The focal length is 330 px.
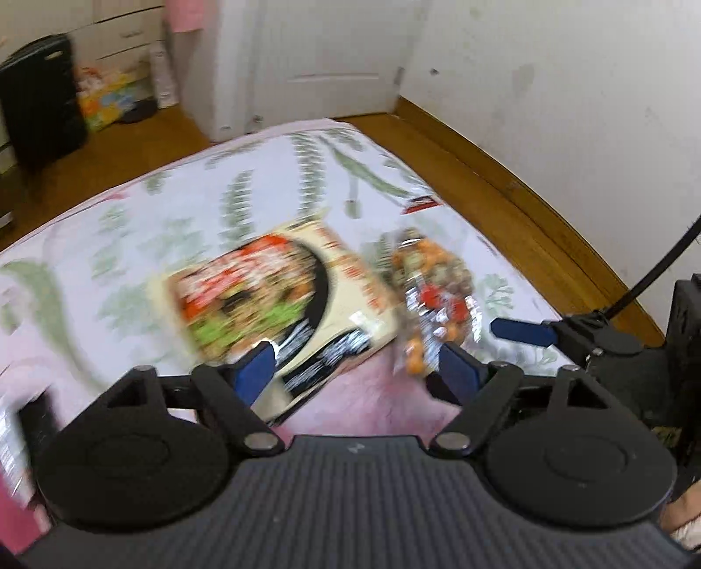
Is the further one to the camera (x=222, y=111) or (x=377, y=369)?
(x=222, y=111)

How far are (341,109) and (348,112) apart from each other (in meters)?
0.046

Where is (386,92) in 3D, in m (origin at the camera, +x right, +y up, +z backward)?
(0.165, 0.918, -1.500)

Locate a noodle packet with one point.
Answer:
(272,298)

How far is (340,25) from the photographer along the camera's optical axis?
3.394ft

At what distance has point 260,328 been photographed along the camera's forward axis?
0.224 meters

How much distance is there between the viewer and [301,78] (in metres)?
1.149

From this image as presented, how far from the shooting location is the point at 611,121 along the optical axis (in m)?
0.877

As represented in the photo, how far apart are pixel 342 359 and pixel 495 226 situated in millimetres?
1177

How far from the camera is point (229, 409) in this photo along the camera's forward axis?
71 millimetres

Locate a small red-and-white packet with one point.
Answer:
(421, 204)

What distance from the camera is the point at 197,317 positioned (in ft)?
0.720

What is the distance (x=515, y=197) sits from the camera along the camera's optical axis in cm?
134.2

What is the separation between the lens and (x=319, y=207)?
367 mm

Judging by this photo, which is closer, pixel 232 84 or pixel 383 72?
pixel 232 84

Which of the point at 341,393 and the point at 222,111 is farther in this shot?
the point at 222,111

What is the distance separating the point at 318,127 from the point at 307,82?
0.882 m

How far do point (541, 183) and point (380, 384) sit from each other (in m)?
1.356

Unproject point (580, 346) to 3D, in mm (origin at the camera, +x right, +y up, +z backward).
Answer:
(161, -54, -189)
